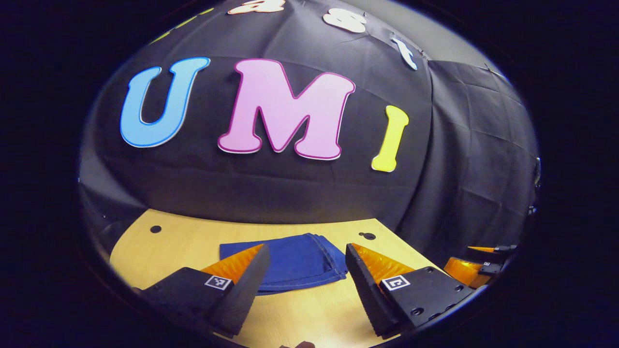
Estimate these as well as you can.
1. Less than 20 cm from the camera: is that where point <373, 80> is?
no
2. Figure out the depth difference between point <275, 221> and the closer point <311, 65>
23.1 cm
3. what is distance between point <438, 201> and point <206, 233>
113.1 cm
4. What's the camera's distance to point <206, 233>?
45.3 cm
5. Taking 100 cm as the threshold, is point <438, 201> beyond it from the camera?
no
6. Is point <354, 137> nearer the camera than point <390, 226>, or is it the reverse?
point <354, 137>
